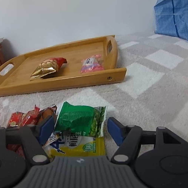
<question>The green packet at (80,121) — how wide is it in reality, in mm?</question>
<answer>36</answer>
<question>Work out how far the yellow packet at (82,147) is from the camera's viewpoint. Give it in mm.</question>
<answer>149</answer>
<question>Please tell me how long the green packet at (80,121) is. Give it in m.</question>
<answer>0.053</answer>
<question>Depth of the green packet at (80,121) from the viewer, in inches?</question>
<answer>6.2</answer>
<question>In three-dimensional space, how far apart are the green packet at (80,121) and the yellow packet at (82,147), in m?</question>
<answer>0.031</answer>
